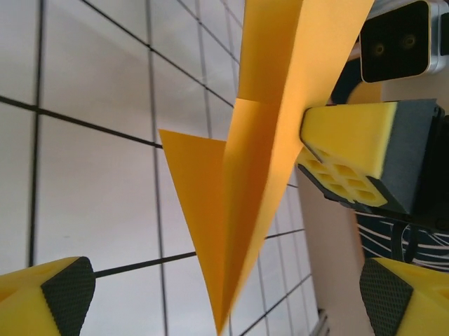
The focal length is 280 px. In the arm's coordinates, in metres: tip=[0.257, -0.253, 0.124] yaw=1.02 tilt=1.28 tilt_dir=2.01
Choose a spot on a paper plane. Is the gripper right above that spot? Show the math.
Paper plane: at (242, 210)
Spot straight below the gripper: (33, 281)
Error right in the picture ≈ 0.006 m
Error up in the picture ≈ 0.023 m
Picture right, in the arm's axes = (cos(yaw), sin(yaw)) = (cos(1.02), sin(1.02)) = (0.523, 0.852)
Picture up, in the arm's axes = (-sin(yaw), cos(yaw)) = (-0.852, 0.523)
Move = error right * picture right + error up * picture up = 0.006 * (0.523, 0.852) + 0.023 * (-0.852, 0.523) = (-0.016, 0.017) m
New position = tip + move = (0.257, -0.253) + (-0.016, 0.017) = (0.241, -0.236) m
Distance to move = sqrt((-0.016)^2 + 0.017^2) = 0.023 m
Lined up (within 0.02 m)? 0.023 >= 0.02, so no
